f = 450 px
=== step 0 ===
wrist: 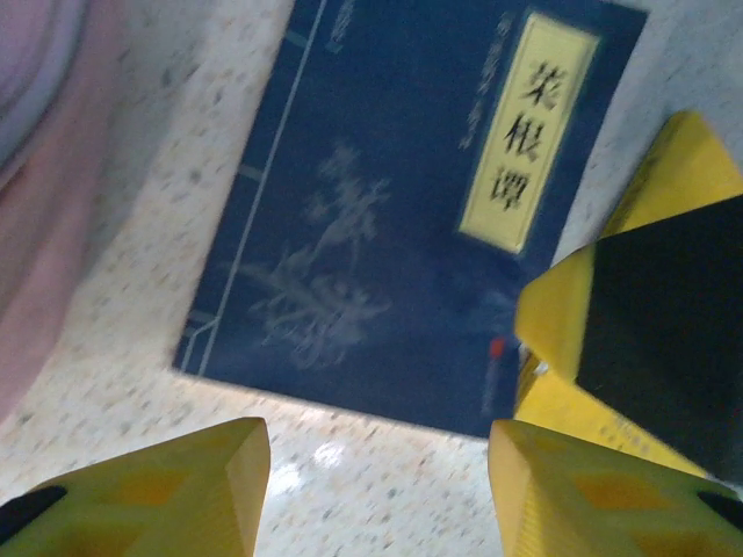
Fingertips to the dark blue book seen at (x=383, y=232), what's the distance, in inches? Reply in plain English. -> The dark blue book seen at (x=383, y=232) is located 3.6 inches from the end effector's fingertips.
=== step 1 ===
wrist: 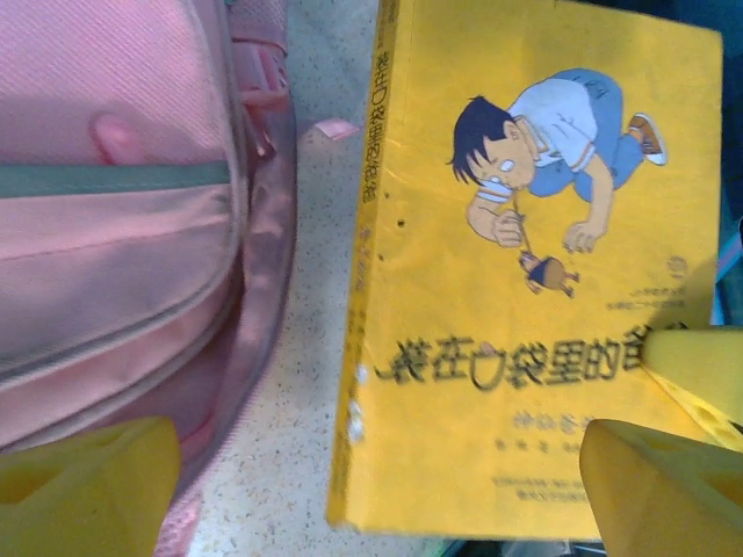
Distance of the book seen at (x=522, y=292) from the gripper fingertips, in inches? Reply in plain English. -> The book seen at (x=522, y=292) lies roughly 3.8 inches from the fingertips.
